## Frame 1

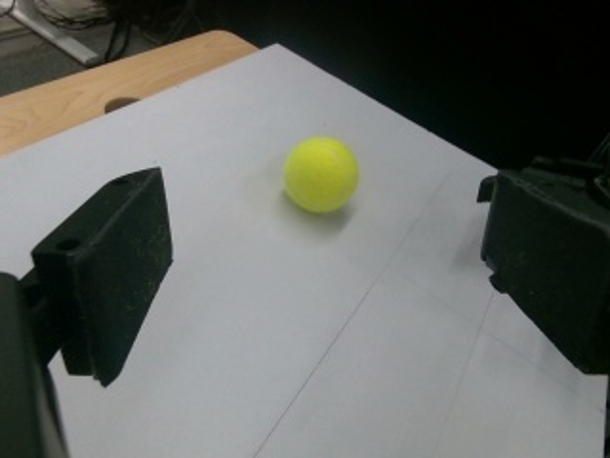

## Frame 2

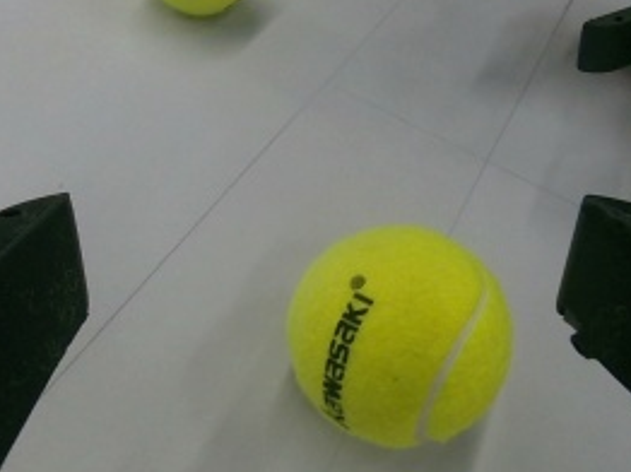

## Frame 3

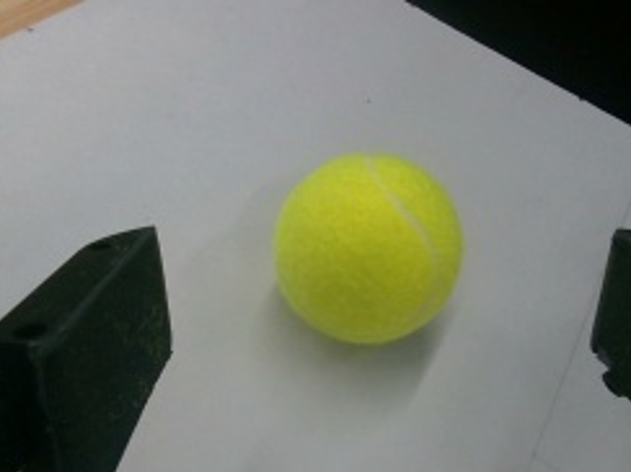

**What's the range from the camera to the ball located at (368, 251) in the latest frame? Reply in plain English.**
The image puts the ball located at (368, 251) in the latest frame at a depth of 17.0 cm.

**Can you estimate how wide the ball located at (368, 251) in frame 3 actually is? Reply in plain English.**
To grasp the ball located at (368, 251) in frame 3, the gripper must open about 6.2 cm.

